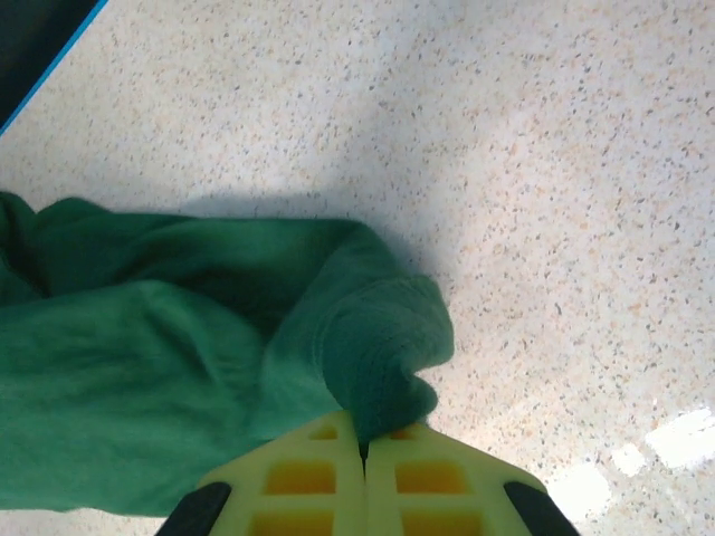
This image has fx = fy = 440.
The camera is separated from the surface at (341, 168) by 33.6 centimeters.
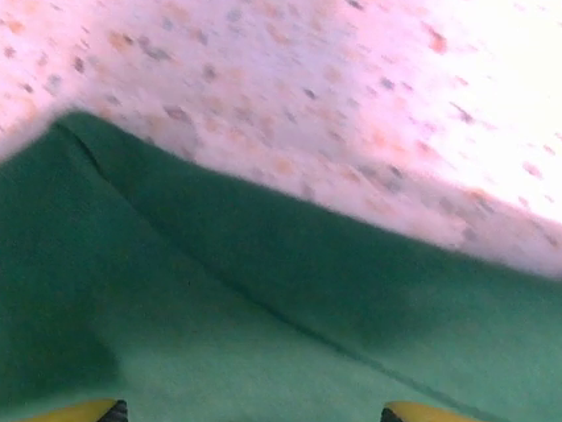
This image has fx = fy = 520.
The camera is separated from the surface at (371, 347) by 11.7 centimeters.
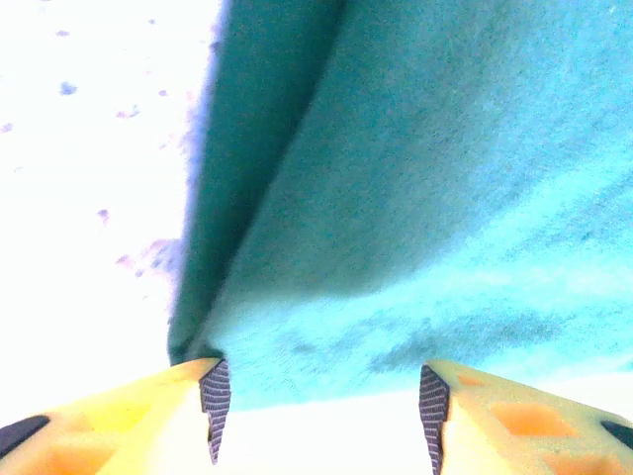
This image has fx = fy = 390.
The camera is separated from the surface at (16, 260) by 8.2 centimeters.
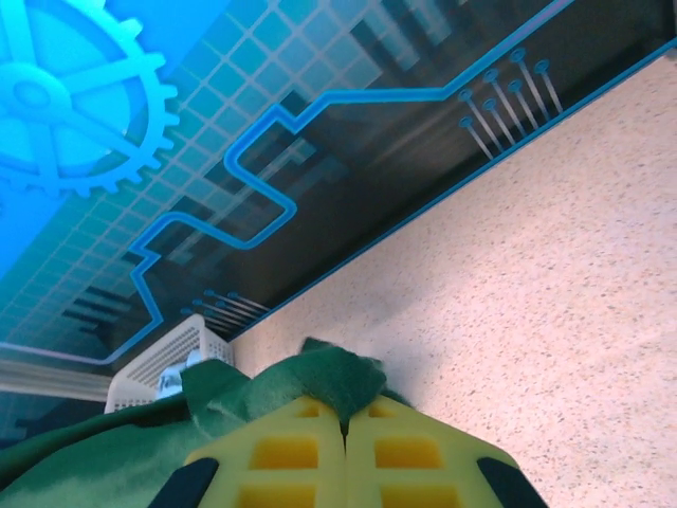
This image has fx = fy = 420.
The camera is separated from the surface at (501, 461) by 6.1 centimeters.
